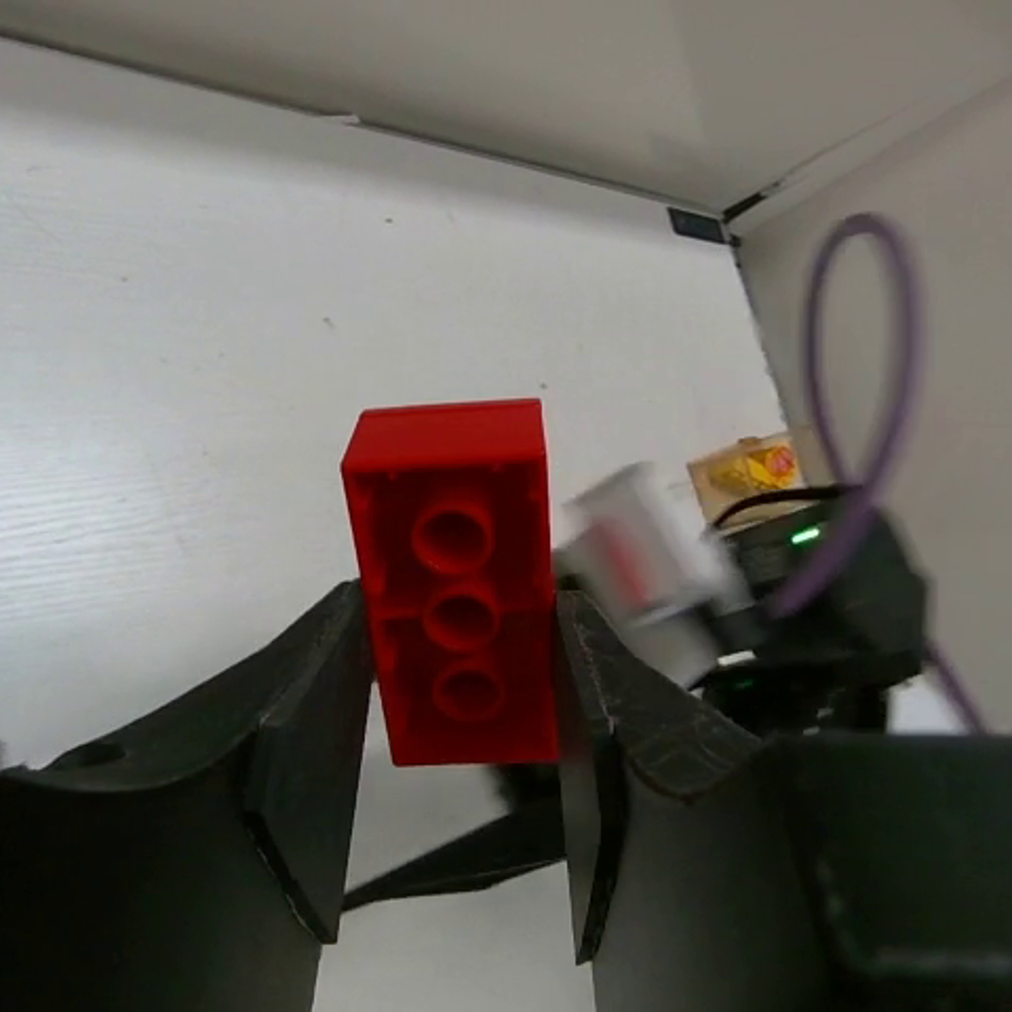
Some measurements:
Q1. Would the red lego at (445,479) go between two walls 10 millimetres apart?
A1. No

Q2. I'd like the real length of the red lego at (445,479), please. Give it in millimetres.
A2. That's around 66 millimetres.

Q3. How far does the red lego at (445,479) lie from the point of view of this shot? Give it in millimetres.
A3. Maybe 128 millimetres.

